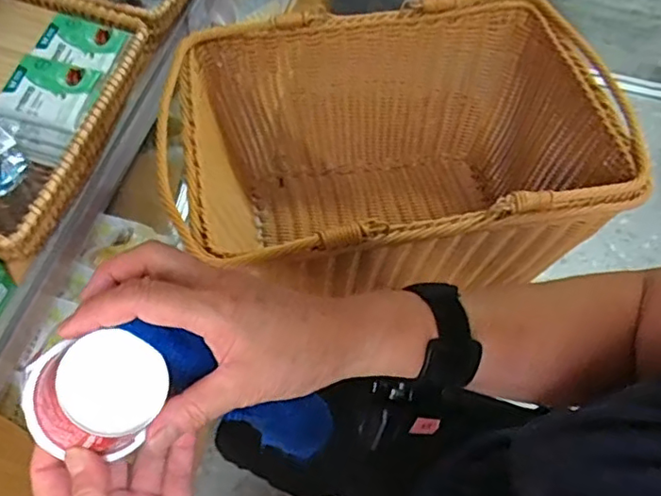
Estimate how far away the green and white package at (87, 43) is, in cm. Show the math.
Endpoints: (43, 33), (121, 53)
Physical size: about 9.5 cm
Size in the image = sqrt((121 - 43)^2 + (53 - 33)^2) = 81 px
Focal length: about 600 px
Distance from the camera = focal length * physical size / size in the image = 600 * 9.5 / 81 = 70.4 cm
